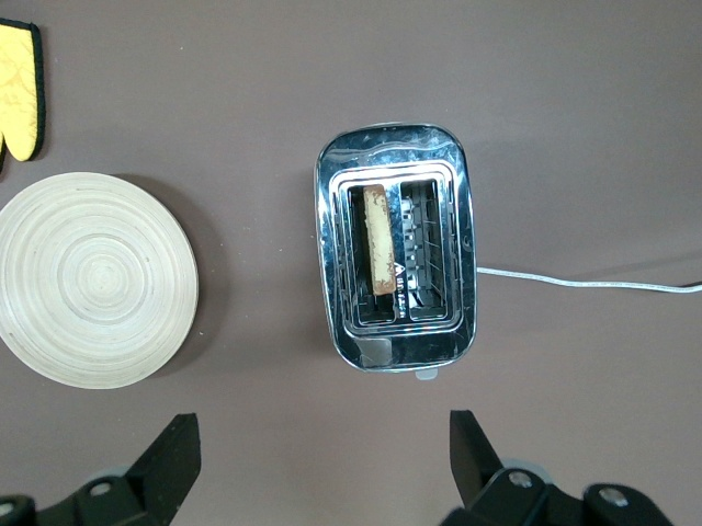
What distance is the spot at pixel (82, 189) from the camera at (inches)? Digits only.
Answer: 22.5
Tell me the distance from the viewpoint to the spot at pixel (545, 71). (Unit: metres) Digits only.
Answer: 0.569
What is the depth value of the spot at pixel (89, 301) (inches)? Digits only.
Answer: 24.1
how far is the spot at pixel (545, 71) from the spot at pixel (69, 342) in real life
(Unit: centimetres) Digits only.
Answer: 77.0
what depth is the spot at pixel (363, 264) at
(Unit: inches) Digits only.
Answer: 17.7
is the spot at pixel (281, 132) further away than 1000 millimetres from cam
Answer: nope
